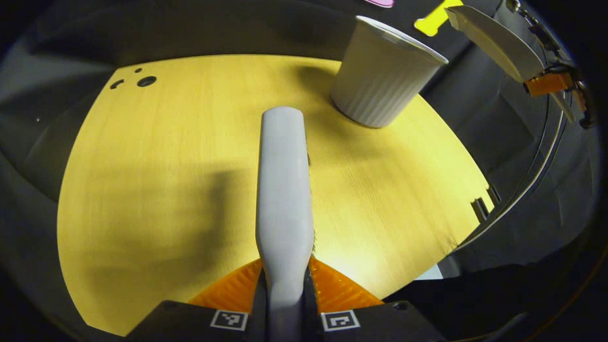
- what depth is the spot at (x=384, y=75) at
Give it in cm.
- Around 34.3cm.
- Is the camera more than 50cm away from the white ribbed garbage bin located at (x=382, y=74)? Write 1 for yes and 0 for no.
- 0
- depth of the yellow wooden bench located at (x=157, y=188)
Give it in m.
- It's about 0.249m away.
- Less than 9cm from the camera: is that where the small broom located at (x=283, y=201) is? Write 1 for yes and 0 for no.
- 0
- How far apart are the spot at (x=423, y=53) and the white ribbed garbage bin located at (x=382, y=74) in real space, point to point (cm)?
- Just about 10.2cm.
